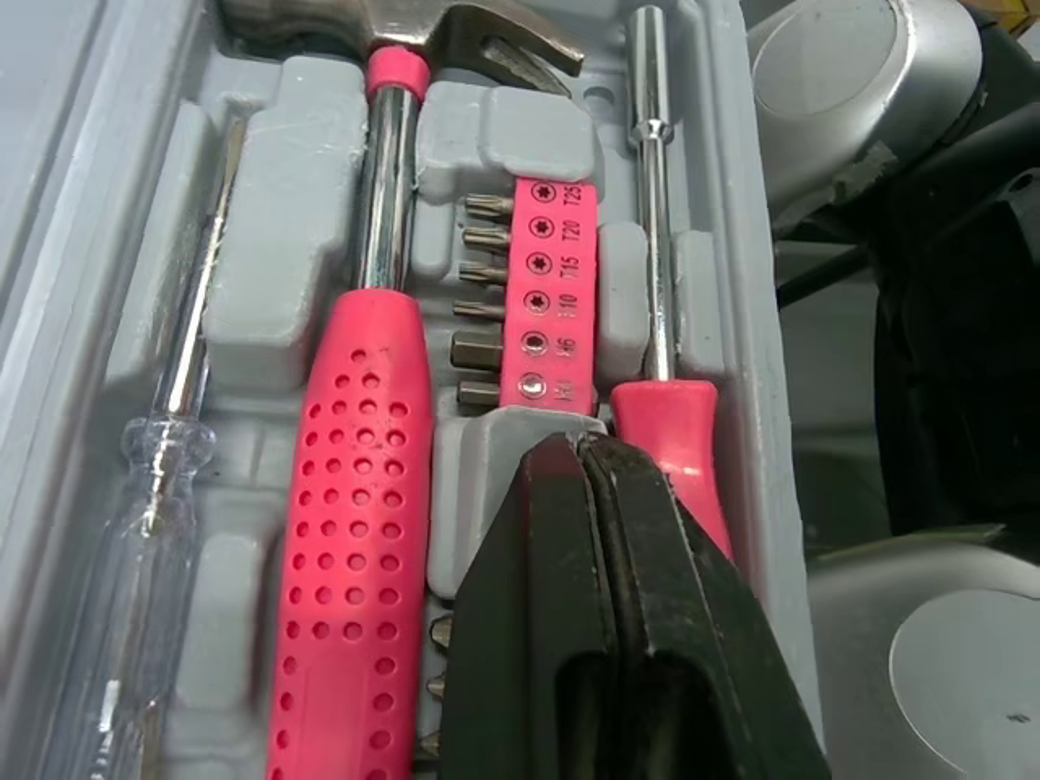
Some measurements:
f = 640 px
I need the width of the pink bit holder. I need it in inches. 0.6 in.
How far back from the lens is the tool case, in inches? 4.2 in.
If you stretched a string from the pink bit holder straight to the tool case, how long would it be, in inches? 1.9 in.
